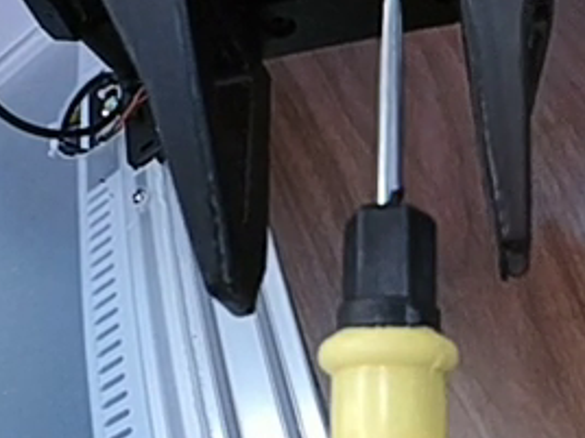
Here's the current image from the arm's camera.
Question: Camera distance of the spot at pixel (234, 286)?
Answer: 4 inches.

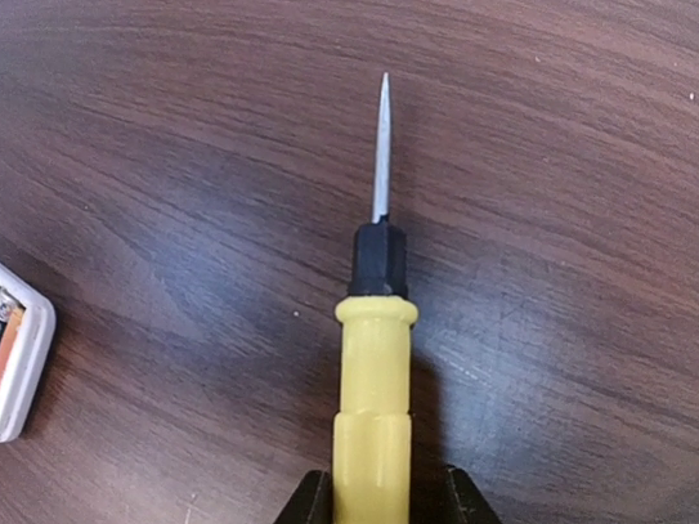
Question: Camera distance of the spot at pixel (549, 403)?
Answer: 4 inches.

